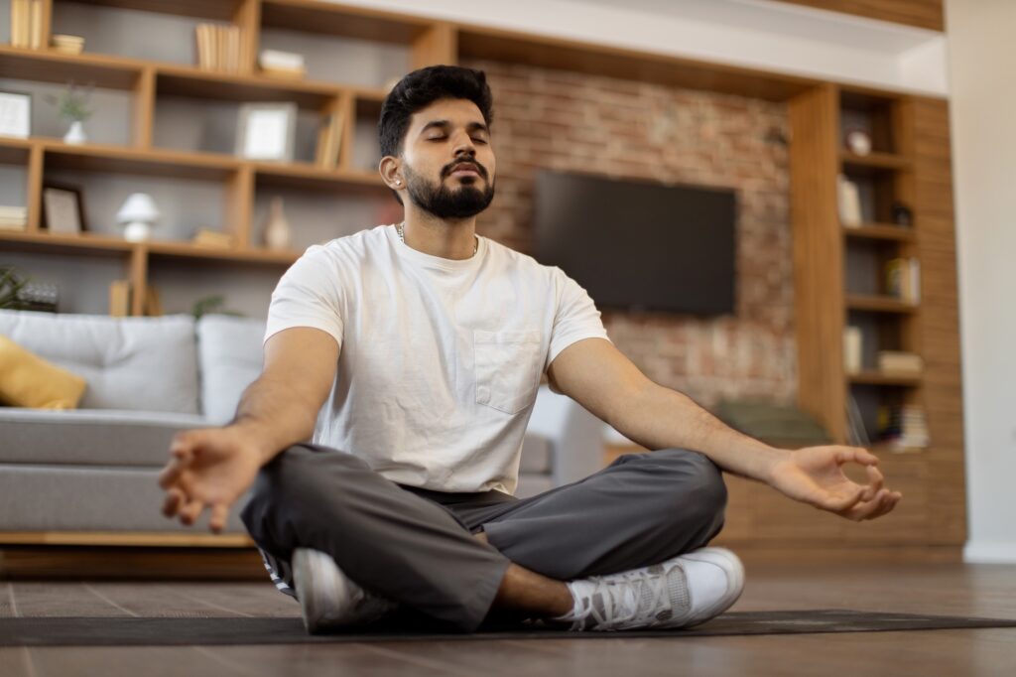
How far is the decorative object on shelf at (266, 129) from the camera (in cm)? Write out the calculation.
Endpoints: (236, 133), (295, 133)
Real size ≈ 26.7 cm
Apparent size = 295 - 236 = 59 px
Focal length ≈ 1140 px
Distance = focal length * real size / apparent size = 1140 * 26.7 / 59 = 515.9 cm
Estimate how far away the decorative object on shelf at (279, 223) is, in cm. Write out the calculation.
Endpoints: (277, 196), (277, 250)
Real size ≈ 24.2 cm
Apparent size = 250 - 196 = 54 px
Distance = focal length * real size / apparent size = 1140 * 24.2 / 54 = 510.9 cm
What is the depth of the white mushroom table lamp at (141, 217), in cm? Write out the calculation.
Endpoints: (138, 192), (138, 242)
Real size ≈ 21.2 cm
Apparent size = 242 - 192 = 50 px
Distance = focal length * real size / apparent size = 1140 * 21.2 / 50 = 483.4 cm
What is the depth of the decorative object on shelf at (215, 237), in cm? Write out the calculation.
Endpoints: (194, 235), (233, 242)
Real size ≈ 17.4 cm
Apparent size = sqrt((233 - 194)^2 + (242 - 235)^2) = 40 px
Distance = focal length * real size / apparent size = 1140 * 17.4 / 40 = 495.9 cm
